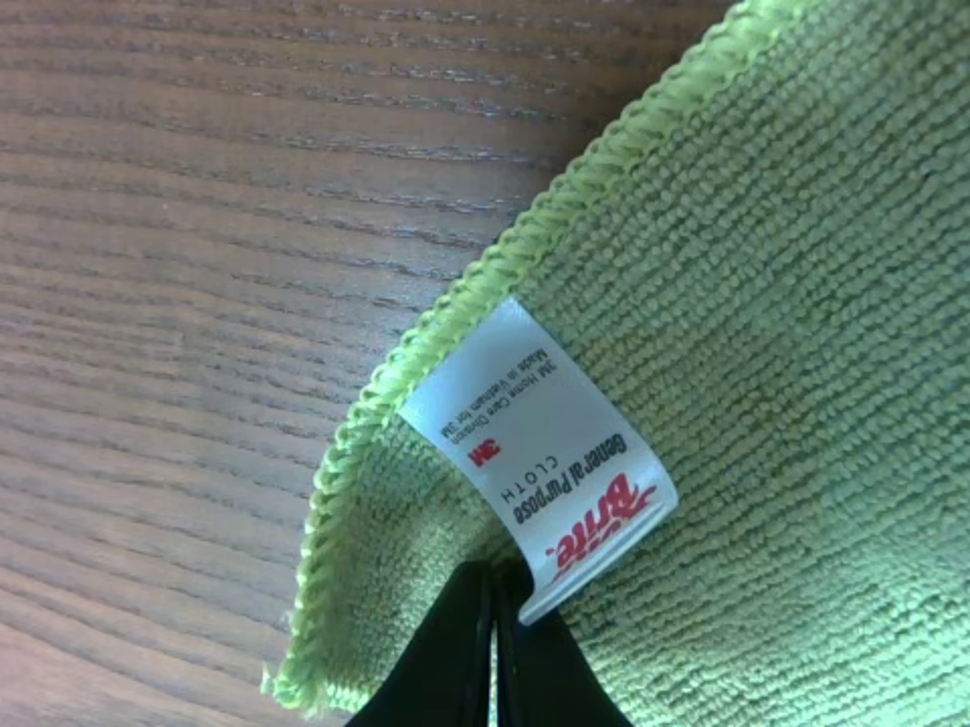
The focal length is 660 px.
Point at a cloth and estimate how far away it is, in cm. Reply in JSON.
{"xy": [821, 259], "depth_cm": 6.9}
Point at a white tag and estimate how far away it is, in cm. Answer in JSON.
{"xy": [508, 406], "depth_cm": 8.2}
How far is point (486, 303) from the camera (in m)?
0.080
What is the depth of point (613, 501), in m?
0.079
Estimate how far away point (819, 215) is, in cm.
6.8
